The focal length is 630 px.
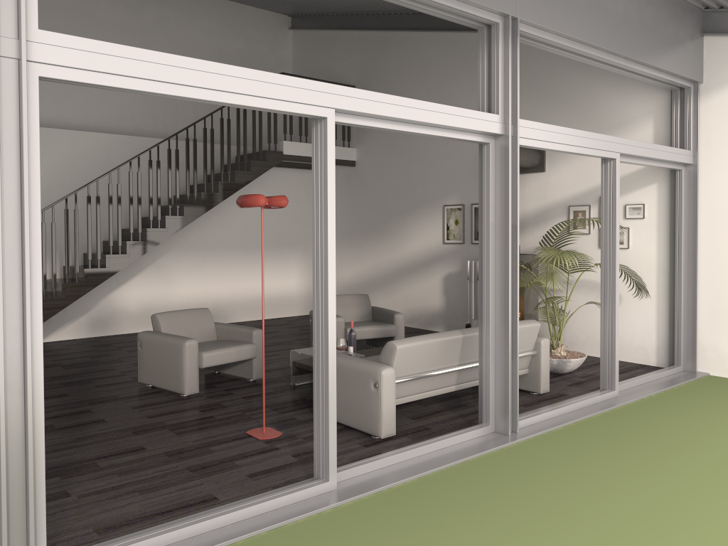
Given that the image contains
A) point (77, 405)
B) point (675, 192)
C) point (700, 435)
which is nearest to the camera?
point (700, 435)

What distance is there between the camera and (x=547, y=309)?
673cm

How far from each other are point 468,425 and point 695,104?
4269 mm

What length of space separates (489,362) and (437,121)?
182 cm

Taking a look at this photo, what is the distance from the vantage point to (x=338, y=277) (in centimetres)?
1155

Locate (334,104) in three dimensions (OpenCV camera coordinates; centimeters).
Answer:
(-17, -82, 359)

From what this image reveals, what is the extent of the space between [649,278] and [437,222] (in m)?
3.34

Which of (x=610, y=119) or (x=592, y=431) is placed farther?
(x=610, y=119)

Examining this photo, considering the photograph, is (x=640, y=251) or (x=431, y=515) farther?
(x=640, y=251)

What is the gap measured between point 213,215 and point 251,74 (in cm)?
746

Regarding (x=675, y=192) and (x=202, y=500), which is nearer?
(x=202, y=500)

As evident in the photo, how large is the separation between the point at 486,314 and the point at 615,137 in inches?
86.0

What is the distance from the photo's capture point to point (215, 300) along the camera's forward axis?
10499 millimetres

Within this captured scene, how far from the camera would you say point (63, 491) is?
12.1 ft

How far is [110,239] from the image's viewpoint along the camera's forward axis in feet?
27.6

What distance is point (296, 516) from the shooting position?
3311 millimetres

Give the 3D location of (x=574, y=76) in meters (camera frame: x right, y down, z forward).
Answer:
(2.60, -2.12, 7.77)

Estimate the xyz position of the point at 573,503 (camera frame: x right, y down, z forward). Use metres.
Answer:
(1.16, 1.42, 3.50)

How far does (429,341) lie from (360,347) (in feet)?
11.9

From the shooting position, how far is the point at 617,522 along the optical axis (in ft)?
10.7

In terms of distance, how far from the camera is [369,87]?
1077 cm

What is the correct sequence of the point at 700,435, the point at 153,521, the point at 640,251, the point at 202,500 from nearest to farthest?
the point at 153,521
the point at 202,500
the point at 700,435
the point at 640,251

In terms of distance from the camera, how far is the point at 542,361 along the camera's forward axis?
576 centimetres
